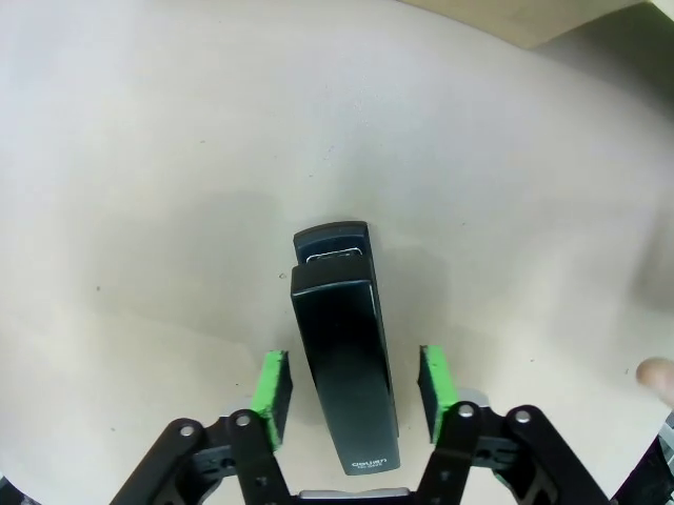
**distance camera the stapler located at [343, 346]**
12.7 centimeters

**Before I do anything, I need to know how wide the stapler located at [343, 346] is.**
2.8 centimeters

